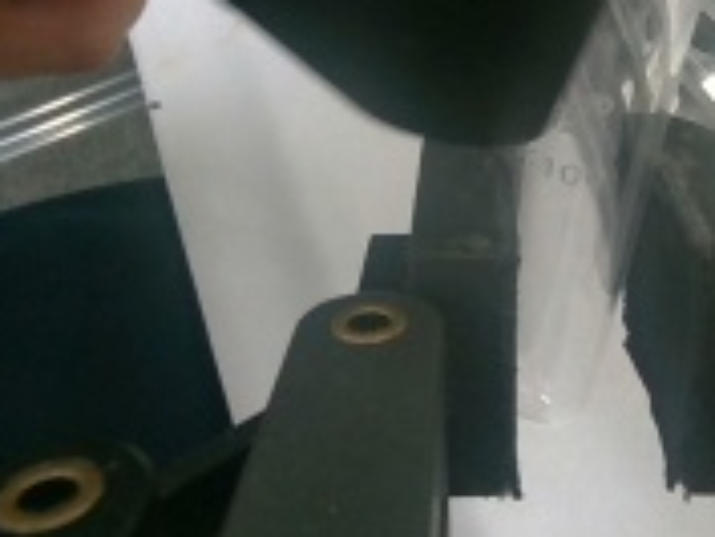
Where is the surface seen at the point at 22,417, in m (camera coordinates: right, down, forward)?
(-0.102, 0.046, 0.300)

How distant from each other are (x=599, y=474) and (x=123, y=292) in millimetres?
185

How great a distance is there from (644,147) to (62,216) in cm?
30.8

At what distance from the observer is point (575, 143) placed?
76mm

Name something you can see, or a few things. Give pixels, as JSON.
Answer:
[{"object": "clear test tube", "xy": [620, 119]}]

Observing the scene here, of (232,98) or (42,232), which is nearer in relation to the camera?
(232,98)

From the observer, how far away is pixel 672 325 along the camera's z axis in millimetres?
80

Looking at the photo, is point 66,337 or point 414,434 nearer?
point 414,434

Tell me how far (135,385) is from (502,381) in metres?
0.239

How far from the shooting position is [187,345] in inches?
12.10

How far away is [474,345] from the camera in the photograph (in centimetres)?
7.9

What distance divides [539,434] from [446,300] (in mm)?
143

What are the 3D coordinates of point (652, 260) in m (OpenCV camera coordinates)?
(0.030, -0.001, 0.085)

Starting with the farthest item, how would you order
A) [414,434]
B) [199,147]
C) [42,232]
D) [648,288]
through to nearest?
1. [42,232]
2. [199,147]
3. [648,288]
4. [414,434]

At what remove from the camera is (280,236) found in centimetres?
26.6

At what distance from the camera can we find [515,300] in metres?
0.078

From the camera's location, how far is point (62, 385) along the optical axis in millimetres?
305

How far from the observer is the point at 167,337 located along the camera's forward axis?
0.310m
